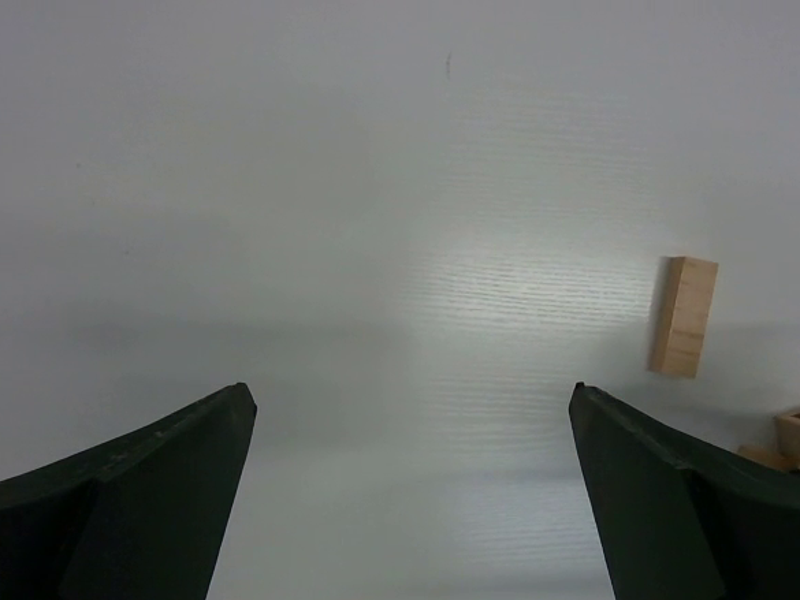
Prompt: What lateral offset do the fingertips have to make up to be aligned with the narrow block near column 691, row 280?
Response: 17.0 cm right

